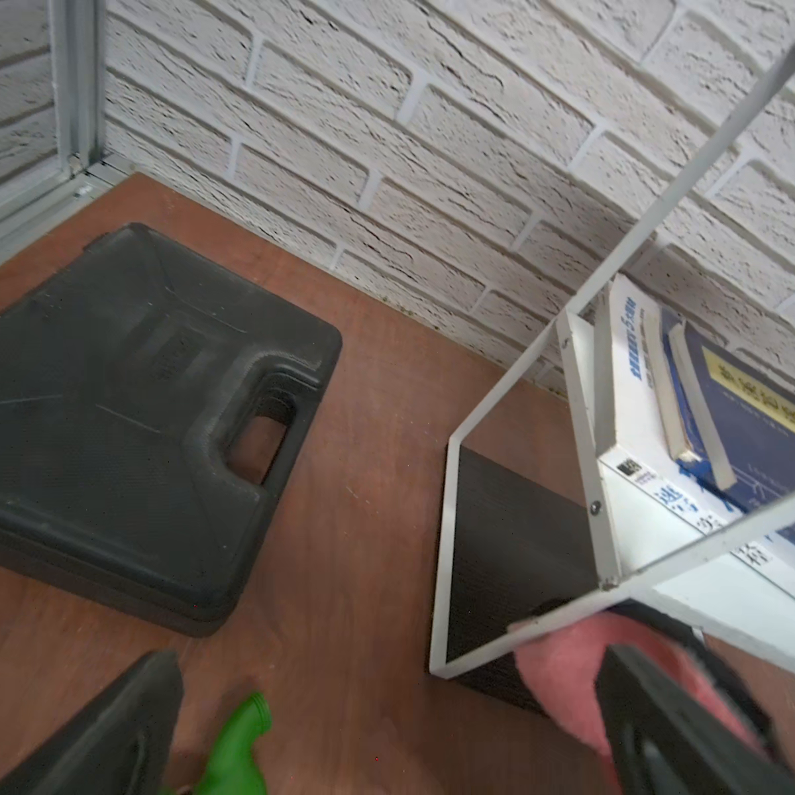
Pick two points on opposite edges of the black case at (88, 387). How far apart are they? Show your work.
Real size ≈ 22.5 cm
Edge pixels: (13, 569), (154, 231)
Size in the image = sqrt((154 - 13)^2 + (569 - 231)^2) = 366 px
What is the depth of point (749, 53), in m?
0.380
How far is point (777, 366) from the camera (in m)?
0.557
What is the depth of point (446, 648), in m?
0.313
